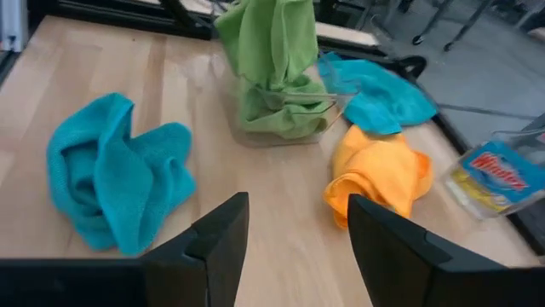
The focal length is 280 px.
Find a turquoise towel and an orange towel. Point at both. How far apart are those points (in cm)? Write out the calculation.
Turquoise towel: pixel (122, 180), depth ~ 24.6 cm
Orange towel: pixel (383, 171), depth ~ 34.4 cm
Gap in the image plane ~ 27.3 cm
Depth gap = 34.4 - 24.6 = 9.8 cm
Distance = sqrt(gap in the image plane**2 + depth gap**2) = sqrt(27.3**2 + 9.8**2) = 29.0 cm
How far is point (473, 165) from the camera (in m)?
0.410
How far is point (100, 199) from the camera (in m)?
0.223
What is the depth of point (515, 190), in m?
0.370
